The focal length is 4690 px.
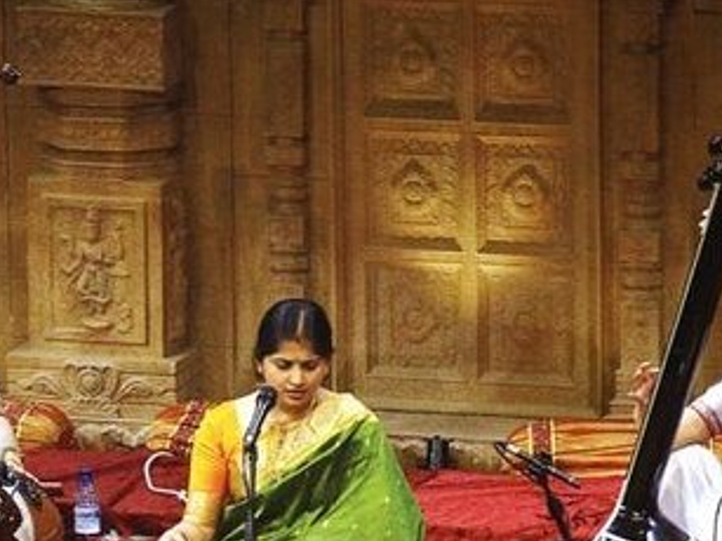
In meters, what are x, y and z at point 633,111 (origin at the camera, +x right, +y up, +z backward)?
(0.84, 0.49, -14.43)

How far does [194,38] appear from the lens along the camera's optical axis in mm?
14832

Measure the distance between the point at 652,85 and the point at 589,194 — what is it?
411 millimetres

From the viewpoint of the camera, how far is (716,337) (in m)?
14.4

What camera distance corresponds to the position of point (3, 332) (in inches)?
597

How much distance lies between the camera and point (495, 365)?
14.7 metres

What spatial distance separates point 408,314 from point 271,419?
2.40 metres

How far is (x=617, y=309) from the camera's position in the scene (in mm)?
14560

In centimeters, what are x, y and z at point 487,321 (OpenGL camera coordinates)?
(40, -16, -1473)

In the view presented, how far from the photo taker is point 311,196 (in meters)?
14.8

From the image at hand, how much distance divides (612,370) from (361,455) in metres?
2.37

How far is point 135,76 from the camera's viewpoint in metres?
14.6

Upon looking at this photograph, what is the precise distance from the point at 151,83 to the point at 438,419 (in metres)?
1.39

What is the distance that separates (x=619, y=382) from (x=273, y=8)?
160 centimetres

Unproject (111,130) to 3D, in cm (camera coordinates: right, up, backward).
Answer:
(-78, 44, -1473)

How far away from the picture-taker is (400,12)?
1463 cm

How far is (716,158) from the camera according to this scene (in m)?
12.0

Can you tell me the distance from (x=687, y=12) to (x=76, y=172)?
2007mm
